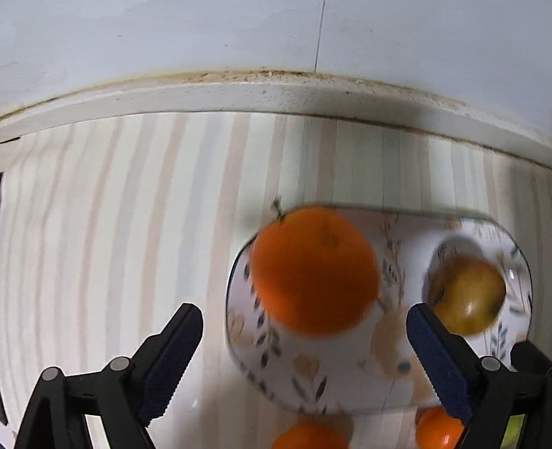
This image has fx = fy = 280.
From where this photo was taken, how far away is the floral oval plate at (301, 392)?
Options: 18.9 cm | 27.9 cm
18.9 cm

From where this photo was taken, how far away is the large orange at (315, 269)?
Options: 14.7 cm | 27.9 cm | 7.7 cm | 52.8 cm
14.7 cm

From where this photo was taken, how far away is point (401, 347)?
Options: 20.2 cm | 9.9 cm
20.2 cm

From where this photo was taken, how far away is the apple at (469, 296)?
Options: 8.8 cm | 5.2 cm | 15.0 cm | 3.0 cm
15.0 cm

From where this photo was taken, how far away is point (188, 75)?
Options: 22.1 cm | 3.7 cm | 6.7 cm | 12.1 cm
22.1 cm

